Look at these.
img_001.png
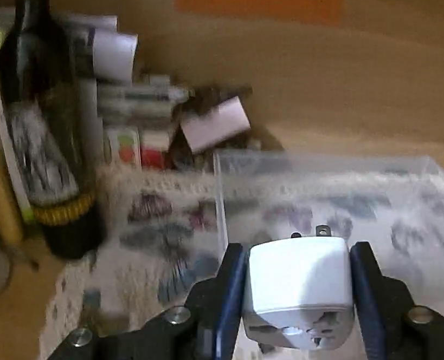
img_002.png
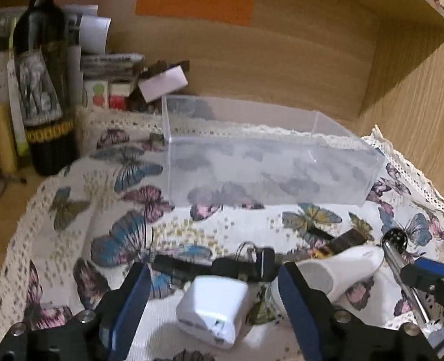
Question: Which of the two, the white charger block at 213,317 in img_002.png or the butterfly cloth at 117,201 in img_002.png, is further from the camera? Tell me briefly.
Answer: The butterfly cloth is deeper.

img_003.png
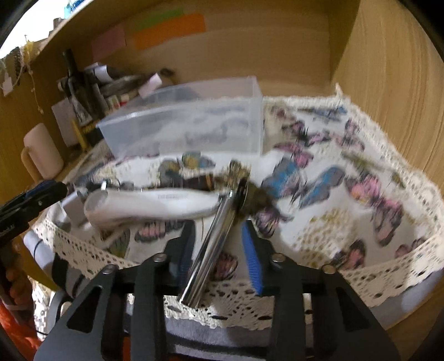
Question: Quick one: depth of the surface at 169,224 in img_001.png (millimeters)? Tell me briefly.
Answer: 335 mm, roughly.

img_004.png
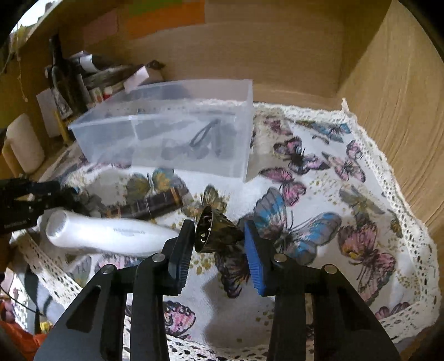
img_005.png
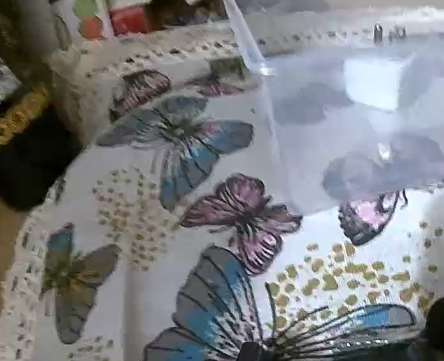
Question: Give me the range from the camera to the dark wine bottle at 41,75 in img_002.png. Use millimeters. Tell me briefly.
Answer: Depth: 202 mm.

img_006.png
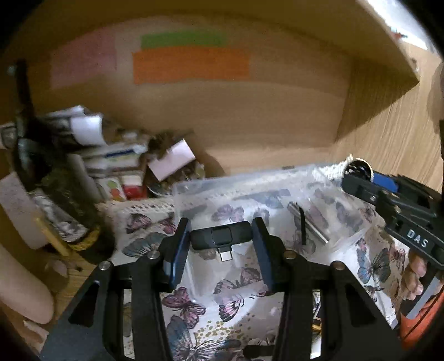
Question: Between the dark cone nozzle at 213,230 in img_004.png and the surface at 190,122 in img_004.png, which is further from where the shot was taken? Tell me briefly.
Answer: That's the surface at 190,122 in img_004.png.

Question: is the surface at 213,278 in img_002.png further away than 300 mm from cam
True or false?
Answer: False

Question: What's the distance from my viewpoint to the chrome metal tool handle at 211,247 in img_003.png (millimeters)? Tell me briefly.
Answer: Estimated at 119 mm.

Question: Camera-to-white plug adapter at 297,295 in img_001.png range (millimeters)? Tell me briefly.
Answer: I'd estimate 96 mm.

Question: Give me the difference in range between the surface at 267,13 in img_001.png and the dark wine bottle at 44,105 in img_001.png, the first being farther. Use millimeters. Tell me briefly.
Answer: My estimate is 145 mm.

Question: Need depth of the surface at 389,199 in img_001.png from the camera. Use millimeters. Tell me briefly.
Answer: About 397 mm.

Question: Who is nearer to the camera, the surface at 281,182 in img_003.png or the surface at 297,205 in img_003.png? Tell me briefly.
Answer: Closer: the surface at 297,205 in img_003.png

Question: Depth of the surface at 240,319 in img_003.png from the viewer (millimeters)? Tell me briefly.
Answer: Roughly 82 mm from the viewpoint.

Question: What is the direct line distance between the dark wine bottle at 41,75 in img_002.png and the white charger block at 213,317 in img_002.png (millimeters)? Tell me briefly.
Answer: Close to 281 mm.

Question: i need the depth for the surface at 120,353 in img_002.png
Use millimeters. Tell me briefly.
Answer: Estimated at 58 mm.

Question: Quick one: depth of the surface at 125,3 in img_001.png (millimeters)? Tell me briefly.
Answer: 353 mm.

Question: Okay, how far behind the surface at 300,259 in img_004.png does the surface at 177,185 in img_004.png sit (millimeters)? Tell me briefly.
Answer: Just about 79 mm.

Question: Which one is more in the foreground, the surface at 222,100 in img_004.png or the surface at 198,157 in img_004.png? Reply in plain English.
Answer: The surface at 198,157 in img_004.png, by the look of it.

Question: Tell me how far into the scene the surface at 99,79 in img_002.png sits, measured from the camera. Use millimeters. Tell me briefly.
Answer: 292 mm from the camera.

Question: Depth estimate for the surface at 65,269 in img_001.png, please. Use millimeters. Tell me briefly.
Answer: Looks like 291 mm.

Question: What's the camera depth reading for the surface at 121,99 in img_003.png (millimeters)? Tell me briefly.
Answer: Depth: 349 mm.

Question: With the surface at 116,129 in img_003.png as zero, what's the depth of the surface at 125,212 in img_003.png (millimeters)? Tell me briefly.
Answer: Depth difference is -78 mm.

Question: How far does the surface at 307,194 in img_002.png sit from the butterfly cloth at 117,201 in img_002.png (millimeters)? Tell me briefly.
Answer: Approximately 204 mm.

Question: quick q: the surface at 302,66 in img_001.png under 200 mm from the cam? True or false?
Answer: False

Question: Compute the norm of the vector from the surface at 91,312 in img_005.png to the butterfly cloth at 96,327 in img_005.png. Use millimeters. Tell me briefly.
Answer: It's about 10 mm.

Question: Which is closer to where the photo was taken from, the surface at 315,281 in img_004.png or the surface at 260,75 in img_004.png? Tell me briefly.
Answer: The surface at 315,281 in img_004.png is the nearer one.

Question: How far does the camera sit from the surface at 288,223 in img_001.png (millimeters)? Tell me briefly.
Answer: Looks like 355 mm.

